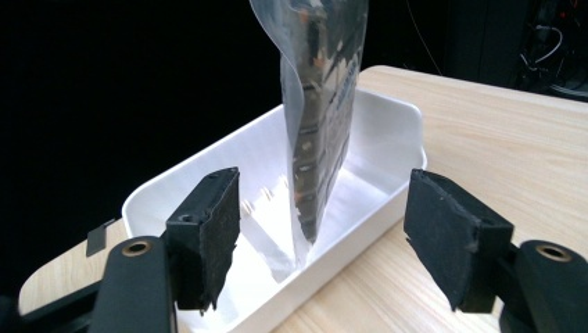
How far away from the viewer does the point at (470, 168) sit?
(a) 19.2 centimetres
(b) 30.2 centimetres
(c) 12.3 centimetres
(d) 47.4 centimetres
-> b
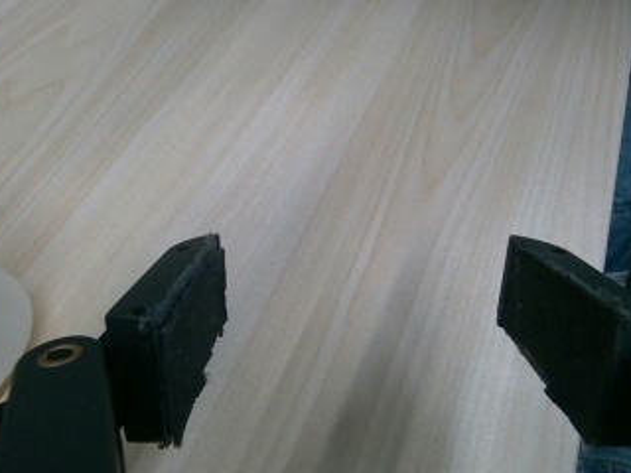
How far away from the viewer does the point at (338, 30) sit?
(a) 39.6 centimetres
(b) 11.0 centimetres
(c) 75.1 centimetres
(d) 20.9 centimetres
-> d
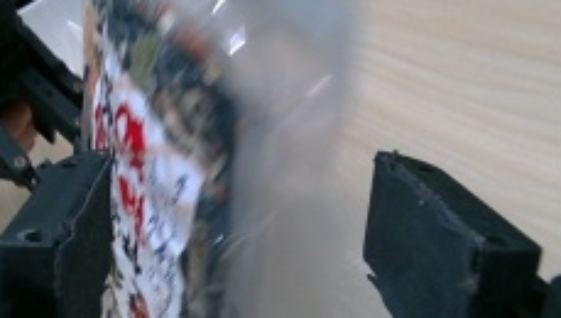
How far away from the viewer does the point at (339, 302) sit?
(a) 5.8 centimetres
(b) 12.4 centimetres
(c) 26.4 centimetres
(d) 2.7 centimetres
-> c
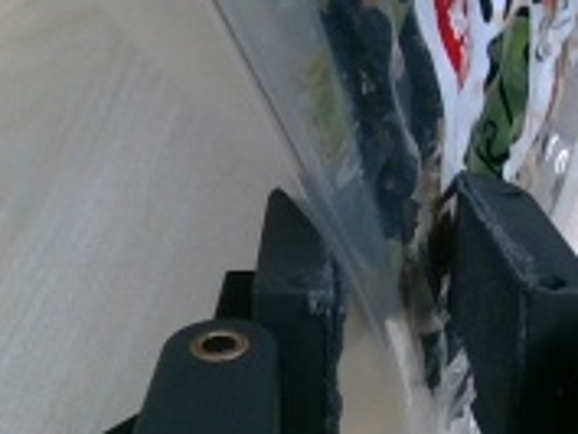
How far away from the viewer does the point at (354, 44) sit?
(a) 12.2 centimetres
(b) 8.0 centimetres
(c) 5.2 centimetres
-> b
